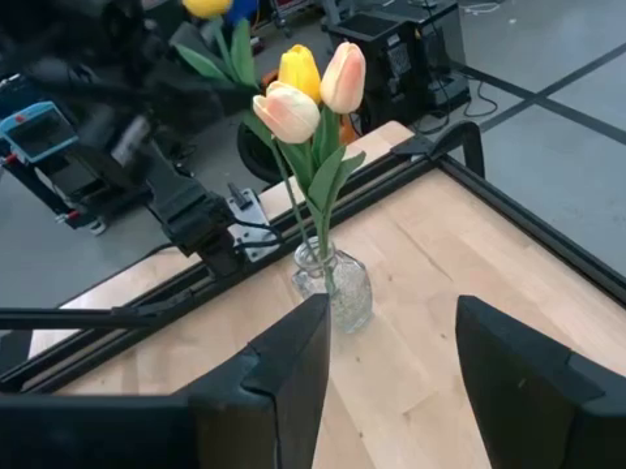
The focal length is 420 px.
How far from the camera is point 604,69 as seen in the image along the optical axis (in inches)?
82.02

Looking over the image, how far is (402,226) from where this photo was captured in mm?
609

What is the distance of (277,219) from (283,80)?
0.396m

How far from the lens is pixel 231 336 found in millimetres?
587

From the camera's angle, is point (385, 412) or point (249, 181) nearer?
point (385, 412)

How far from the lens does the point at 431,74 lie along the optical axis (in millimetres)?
2159

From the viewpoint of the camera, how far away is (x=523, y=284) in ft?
1.528

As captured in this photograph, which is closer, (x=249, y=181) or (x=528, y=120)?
(x=528, y=120)

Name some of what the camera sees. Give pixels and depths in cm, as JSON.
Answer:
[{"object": "cream tulip", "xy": [288, 113], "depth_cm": 28.8}]

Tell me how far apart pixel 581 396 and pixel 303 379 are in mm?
43

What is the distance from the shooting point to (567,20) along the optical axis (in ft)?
8.433

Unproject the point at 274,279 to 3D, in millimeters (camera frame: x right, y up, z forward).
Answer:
(-55, -67, 634)

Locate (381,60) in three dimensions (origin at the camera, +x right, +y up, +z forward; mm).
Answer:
(345, 869, 2074)

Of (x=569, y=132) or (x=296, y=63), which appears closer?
(x=296, y=63)

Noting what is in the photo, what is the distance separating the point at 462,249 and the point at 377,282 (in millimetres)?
120

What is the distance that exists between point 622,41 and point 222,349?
2.780 meters

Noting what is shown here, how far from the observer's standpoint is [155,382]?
583 millimetres

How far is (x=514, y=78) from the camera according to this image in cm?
232.8
